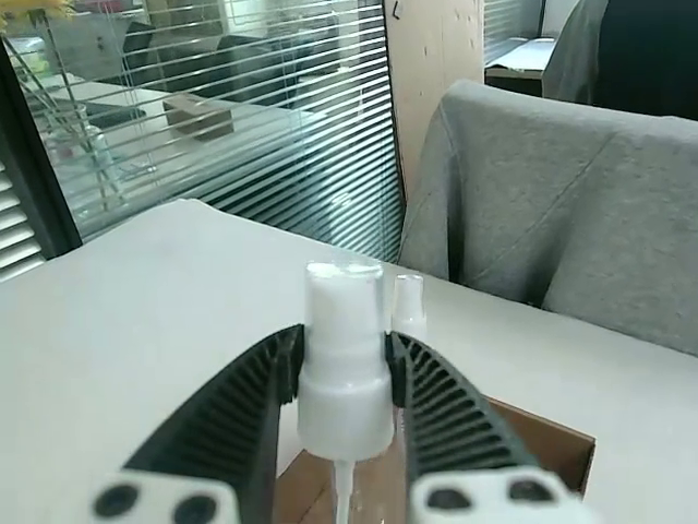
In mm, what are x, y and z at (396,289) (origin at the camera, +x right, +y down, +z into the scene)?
(23, 17, 295)

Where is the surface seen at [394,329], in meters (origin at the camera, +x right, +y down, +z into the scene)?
(0.022, 0.041, 0.300)

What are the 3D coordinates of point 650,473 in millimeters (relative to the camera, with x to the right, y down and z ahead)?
(202, 145, 339)

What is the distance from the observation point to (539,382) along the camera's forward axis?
0.411 m

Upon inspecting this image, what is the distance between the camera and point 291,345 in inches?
4.79

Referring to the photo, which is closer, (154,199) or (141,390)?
(141,390)

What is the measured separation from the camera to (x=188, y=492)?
72mm

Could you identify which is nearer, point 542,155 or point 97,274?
point 542,155

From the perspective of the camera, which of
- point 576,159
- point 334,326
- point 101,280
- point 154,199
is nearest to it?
point 334,326

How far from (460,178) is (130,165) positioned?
0.539 metres

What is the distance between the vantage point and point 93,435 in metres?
0.397

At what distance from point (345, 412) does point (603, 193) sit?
362 mm

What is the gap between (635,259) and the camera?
1.357ft

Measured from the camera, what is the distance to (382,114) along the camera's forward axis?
125.0 centimetres

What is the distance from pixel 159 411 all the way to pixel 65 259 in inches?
13.45

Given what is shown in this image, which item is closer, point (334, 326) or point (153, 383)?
point (334, 326)

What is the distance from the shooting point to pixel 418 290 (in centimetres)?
29.4

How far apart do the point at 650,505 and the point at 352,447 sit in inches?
11.60

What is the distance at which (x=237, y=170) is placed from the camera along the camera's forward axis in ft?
3.103

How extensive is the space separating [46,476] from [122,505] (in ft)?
1.241

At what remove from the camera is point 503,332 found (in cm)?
46.4

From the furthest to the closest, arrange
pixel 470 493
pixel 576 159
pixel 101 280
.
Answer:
pixel 101 280
pixel 576 159
pixel 470 493

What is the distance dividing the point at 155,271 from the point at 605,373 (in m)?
0.502
